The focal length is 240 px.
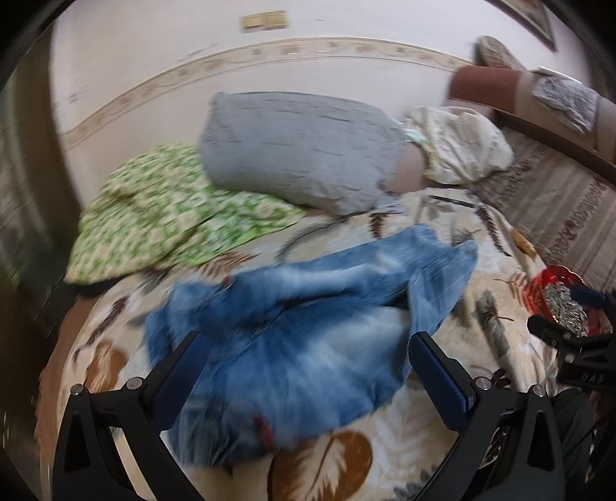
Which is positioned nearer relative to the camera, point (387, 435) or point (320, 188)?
point (387, 435)

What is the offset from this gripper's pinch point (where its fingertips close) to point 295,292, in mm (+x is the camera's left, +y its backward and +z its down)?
(15, -197, 4)

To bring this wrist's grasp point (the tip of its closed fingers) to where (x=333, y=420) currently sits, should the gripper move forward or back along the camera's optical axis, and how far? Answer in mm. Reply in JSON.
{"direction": "forward", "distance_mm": 90}

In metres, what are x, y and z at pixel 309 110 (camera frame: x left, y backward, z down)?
(-0.008, -0.576, -0.441)

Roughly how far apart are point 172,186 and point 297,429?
655 millimetres

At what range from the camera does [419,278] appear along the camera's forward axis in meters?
0.307

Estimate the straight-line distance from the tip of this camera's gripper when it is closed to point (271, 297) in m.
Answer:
0.194

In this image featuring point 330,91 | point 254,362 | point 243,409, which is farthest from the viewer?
point 330,91

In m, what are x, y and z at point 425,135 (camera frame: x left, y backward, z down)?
(-0.413, -0.660, -0.450)

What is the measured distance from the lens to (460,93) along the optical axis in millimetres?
685

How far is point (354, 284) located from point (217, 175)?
49.1cm

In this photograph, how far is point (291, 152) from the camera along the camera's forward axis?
1.842 feet

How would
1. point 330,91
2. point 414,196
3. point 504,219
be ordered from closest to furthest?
point 504,219
point 414,196
point 330,91

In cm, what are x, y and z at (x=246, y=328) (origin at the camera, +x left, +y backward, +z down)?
(8.4, -31.1, 8.9)

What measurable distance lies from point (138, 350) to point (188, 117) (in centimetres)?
87.2

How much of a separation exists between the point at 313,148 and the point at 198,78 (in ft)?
2.062

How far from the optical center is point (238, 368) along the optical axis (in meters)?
0.292

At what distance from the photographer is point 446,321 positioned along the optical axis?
1.038ft

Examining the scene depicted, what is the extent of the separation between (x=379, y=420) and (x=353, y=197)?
18.99 inches

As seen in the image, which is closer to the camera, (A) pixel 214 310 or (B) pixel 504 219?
(A) pixel 214 310

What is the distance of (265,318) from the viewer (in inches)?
12.63

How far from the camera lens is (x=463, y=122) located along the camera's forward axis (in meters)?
0.566

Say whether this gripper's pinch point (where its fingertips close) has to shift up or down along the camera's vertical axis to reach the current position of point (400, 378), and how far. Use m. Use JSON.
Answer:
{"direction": "down", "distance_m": 0.100}

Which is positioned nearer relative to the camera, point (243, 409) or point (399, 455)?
point (399, 455)

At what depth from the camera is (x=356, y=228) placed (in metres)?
0.555

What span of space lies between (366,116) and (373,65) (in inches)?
17.14

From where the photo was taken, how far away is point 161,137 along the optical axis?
0.761 m
